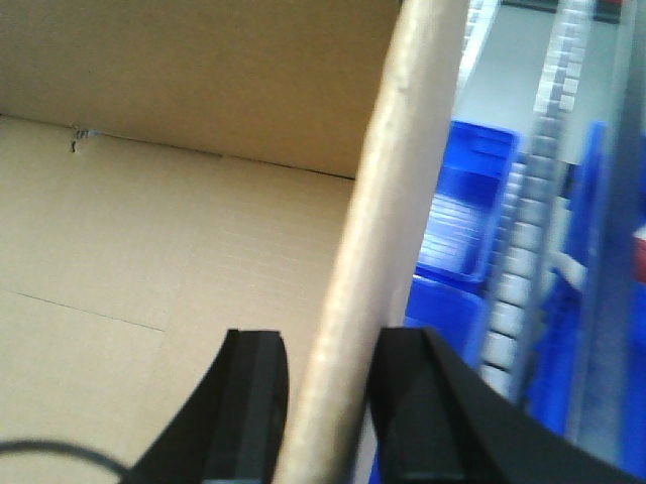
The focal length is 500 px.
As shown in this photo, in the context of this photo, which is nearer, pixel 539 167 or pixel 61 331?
pixel 61 331

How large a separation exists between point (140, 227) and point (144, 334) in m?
0.071

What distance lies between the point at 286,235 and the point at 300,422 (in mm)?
244

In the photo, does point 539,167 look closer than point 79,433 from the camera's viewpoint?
No

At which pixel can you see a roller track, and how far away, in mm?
[536,201], 606 mm

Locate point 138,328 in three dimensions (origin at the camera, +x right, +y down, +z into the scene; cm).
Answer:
(-12.2, 6.9, 33.3)

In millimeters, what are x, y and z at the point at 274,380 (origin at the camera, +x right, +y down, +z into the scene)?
(-9, 29, 92)

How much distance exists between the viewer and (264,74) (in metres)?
0.227

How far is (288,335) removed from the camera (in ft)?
1.056

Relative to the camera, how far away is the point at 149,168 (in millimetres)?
352

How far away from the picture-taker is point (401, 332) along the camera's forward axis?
10.8 centimetres

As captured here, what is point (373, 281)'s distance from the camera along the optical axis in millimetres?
94

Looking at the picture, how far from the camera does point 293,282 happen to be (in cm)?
32.4

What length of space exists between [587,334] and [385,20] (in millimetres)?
338

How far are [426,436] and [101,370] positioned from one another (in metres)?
0.294

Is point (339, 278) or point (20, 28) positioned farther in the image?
point (20, 28)

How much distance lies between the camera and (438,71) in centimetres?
12.2

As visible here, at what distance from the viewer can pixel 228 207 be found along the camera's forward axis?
1.063 feet
